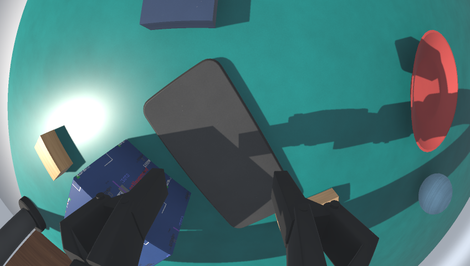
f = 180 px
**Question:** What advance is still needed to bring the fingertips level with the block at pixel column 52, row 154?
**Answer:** I'd say 2.7 cm.

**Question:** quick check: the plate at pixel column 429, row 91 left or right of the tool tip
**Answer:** The answer is right.

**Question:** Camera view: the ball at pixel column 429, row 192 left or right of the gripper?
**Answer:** That's right.

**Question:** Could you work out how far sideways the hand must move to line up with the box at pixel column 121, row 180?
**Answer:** It's 7.3 cm to the left.

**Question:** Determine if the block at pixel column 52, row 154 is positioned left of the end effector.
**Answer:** yep

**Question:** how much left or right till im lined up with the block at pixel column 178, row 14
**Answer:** 2.8 cm to the left, roughly.

